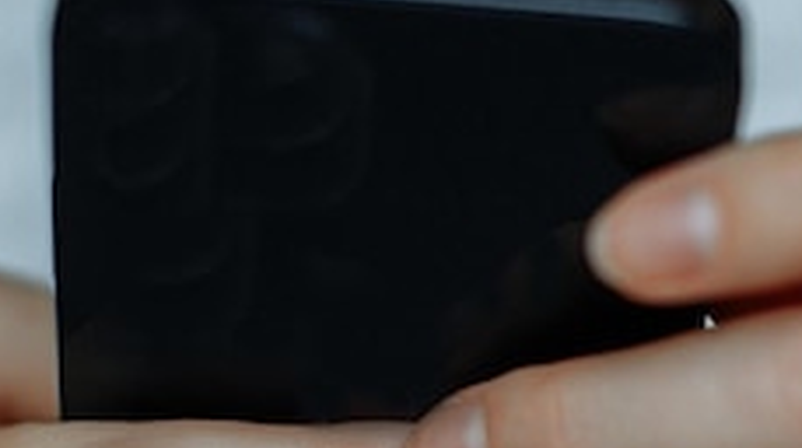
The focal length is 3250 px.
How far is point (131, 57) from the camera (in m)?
0.36
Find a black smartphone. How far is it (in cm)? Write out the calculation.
Pixel: (355, 183)
Endpoints: (61, 309), (733, 15)
Size in the image = sqrt((733 - 61)^2 + (309 - 15)^2) = 733 px
Physical size: about 8.3 cm
Depth = focal length * physical size / size in the image = 3250 * 8.3 / 733 = 36.8 cm
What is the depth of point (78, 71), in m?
0.36
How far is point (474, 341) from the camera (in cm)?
38.0
